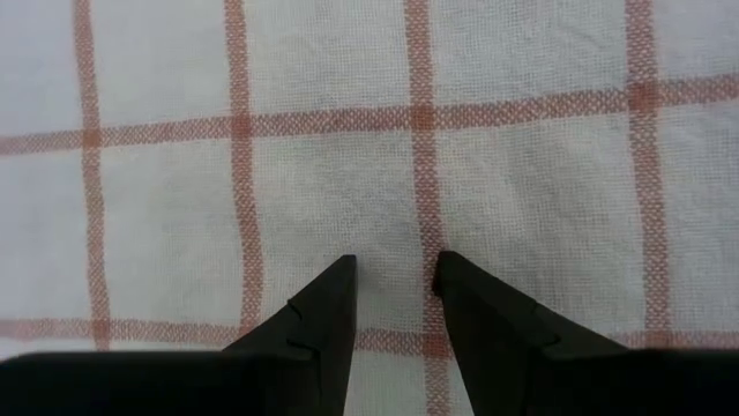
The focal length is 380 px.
Locate the cloth and estimate the distance from the camera (millimetres). Not visible? Then just say 'null'.
Answer:
column 393, row 225, 105 millimetres
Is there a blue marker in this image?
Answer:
no
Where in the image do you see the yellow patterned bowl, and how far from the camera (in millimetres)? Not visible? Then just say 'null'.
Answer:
null
